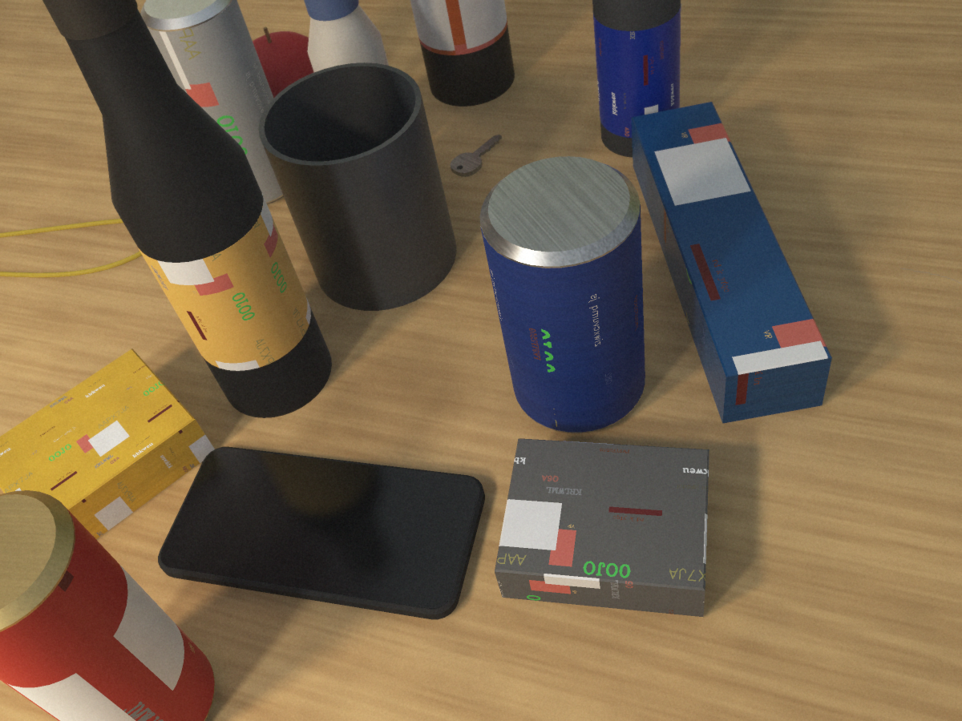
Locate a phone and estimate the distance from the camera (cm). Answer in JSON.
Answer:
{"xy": [327, 531], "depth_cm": 43.8}

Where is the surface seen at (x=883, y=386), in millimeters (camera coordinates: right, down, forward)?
(192, 12, 452)

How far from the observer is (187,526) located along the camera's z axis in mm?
451

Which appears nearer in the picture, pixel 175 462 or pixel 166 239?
pixel 166 239

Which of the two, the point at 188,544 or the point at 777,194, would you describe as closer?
the point at 188,544

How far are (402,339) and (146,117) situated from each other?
19.1cm

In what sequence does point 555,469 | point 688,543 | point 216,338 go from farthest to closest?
1. point 216,338
2. point 555,469
3. point 688,543

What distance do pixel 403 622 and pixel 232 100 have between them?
317mm

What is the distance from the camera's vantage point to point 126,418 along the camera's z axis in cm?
47.1

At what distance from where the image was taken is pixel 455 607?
0.411 meters

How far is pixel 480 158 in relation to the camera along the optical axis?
1.977 ft

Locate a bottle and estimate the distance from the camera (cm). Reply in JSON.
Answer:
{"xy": [197, 215], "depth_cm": 39.3}

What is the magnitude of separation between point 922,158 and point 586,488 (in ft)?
0.994

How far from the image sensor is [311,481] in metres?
0.457

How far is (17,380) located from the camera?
543 mm

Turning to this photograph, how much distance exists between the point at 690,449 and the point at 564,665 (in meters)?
0.107

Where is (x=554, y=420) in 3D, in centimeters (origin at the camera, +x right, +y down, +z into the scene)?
(3.5, 2.9, 45.2)

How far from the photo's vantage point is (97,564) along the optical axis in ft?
1.049

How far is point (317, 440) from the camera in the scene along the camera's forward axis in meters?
0.483
